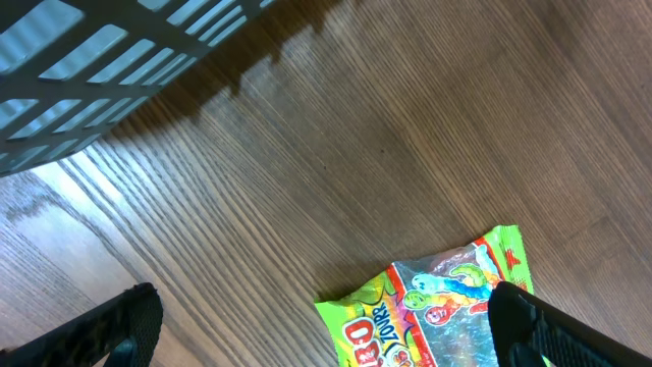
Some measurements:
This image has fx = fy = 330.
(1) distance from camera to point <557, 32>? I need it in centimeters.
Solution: ~24.8 cm.
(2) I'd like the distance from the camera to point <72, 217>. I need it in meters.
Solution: ~0.250 m.
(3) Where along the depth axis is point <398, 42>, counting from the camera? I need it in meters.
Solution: ~0.242 m.
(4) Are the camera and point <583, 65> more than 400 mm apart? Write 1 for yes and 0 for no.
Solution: 0
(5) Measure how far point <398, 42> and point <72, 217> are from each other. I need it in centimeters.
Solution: ~27.9 cm.
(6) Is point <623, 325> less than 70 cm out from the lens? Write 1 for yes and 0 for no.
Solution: 1
